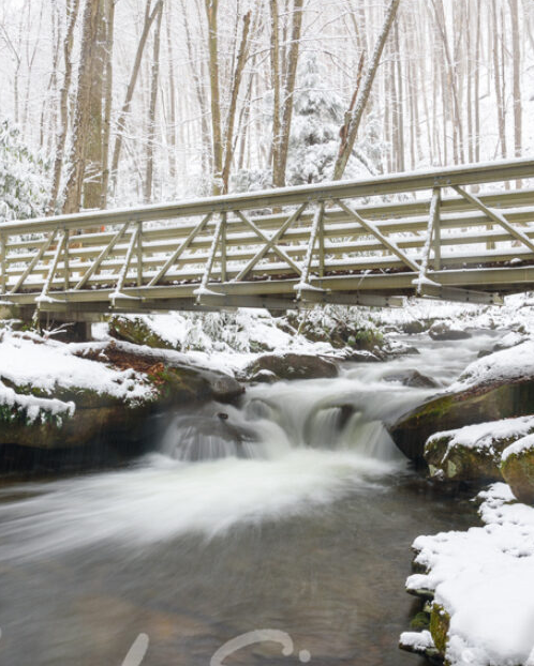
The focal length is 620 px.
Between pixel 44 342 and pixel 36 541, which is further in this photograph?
pixel 44 342

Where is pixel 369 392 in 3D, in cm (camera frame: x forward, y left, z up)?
(1128, -186, -108)

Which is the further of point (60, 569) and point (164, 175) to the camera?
point (164, 175)

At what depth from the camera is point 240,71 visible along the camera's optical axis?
1362 cm

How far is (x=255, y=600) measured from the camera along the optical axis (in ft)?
16.7

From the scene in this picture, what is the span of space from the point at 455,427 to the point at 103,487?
15.3 ft

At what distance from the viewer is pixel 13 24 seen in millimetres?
22071

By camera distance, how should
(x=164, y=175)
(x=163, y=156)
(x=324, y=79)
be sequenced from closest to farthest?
1. (x=324, y=79)
2. (x=163, y=156)
3. (x=164, y=175)

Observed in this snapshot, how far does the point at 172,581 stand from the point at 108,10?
13692 mm

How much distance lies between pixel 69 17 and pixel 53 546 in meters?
12.6

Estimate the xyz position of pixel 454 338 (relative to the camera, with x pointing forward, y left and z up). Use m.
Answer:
(19.59, -5.89, -0.18)

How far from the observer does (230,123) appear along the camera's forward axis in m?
13.8

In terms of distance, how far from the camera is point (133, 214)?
9.18m

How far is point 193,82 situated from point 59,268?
18.2 meters

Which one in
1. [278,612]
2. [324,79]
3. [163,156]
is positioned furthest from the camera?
[163,156]

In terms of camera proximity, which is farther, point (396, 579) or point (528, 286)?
point (528, 286)

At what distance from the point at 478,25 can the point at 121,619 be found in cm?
3245

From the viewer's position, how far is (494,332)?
20.5m

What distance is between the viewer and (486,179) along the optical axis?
22.7ft

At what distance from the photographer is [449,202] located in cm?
710

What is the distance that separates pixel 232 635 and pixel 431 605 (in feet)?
4.73

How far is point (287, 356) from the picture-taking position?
1349 cm

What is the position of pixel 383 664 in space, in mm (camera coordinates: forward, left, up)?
(4039, -754, -2149)
